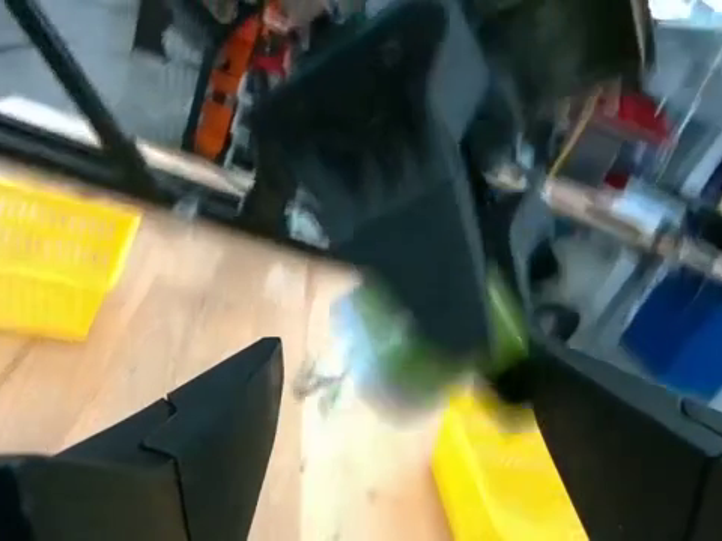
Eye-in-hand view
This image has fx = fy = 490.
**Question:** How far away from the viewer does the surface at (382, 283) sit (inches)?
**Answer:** 4.2 in.

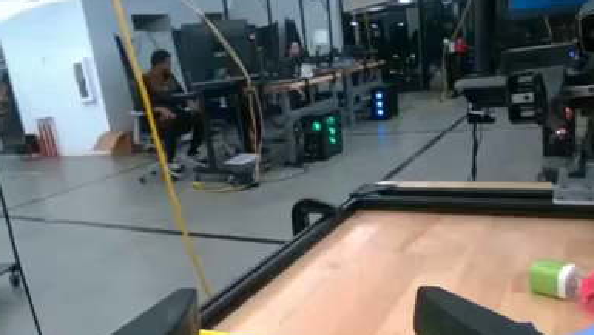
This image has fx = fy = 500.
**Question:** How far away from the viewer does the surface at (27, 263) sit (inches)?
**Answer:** 124.3 in.

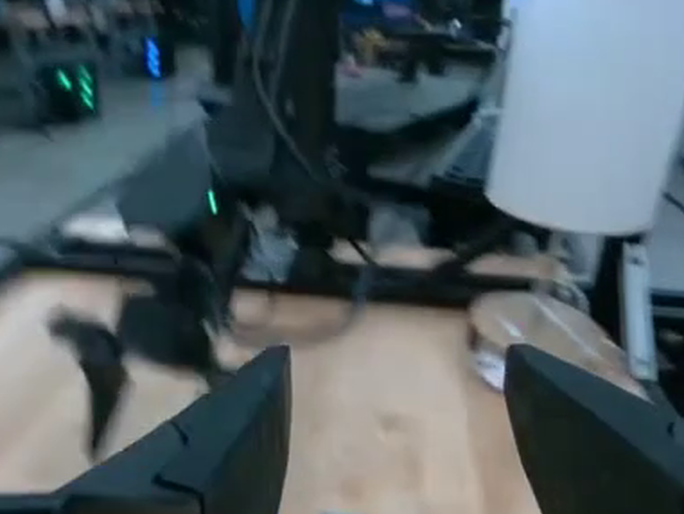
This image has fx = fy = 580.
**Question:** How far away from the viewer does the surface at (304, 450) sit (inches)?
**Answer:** 19.0 in.

